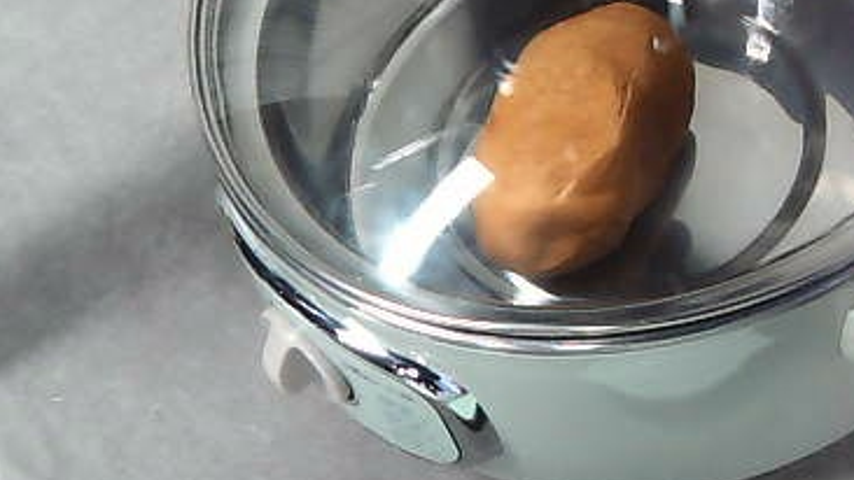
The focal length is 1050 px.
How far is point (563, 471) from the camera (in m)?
0.32
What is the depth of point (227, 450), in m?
0.43
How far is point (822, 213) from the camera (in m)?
0.34
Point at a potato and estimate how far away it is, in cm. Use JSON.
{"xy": [586, 126], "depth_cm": 31.4}
